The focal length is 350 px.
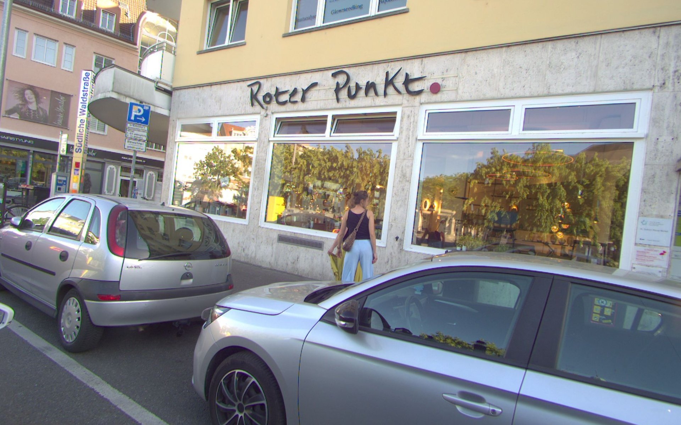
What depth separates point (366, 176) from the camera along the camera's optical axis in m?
12.4

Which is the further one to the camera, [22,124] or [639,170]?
[22,124]

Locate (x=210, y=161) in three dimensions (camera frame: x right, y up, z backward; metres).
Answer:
(-4.20, 1.87, -11.21)

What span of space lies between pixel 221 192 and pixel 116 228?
6.55 metres

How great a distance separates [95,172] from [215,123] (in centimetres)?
1978

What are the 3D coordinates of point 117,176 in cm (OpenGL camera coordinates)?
(-1563, 302, -2437)

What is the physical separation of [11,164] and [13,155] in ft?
5.08

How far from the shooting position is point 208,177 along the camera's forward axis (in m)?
11.2

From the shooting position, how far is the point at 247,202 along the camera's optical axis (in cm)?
890

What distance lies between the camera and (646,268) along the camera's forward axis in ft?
15.3

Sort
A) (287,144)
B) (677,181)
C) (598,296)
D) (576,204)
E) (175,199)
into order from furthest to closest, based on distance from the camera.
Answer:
(576,204) > (175,199) > (287,144) > (677,181) > (598,296)

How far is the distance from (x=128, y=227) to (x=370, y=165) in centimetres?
997

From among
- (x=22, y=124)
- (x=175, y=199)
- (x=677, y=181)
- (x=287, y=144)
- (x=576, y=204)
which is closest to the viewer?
(x=677, y=181)

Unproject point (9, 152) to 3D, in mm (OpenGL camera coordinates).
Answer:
(-20175, 4045, -21245)

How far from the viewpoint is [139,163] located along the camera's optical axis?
2502cm

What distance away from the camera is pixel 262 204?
824 cm

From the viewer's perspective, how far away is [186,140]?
384 inches

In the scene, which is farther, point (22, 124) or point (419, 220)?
point (22, 124)

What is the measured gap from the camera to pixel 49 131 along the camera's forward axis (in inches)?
863

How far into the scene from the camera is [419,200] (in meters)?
6.54

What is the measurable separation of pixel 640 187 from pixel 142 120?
29.5 feet

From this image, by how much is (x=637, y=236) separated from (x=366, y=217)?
3.67 metres

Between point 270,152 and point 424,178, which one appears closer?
point 424,178
